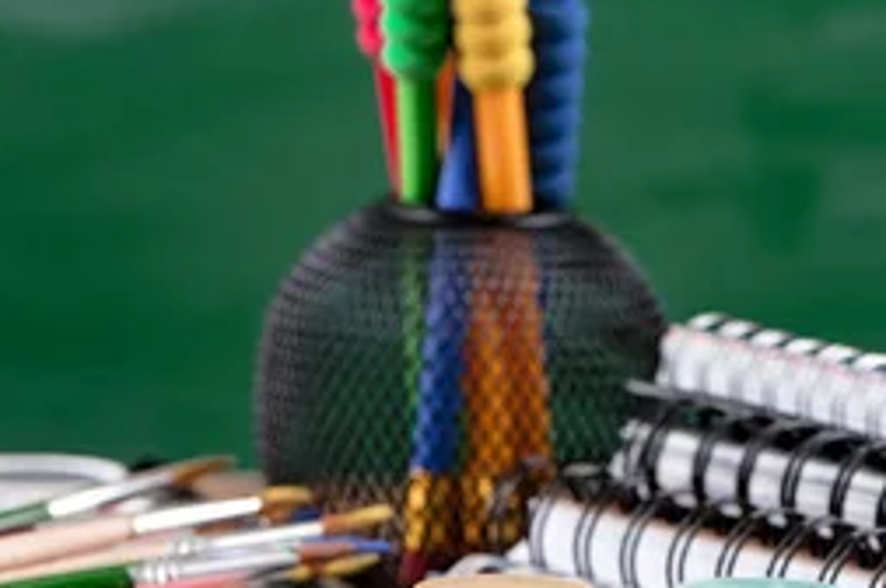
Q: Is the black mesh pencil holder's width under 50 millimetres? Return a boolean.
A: False
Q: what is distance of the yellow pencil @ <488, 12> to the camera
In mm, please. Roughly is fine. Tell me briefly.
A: Somewhere near 982 millimetres.
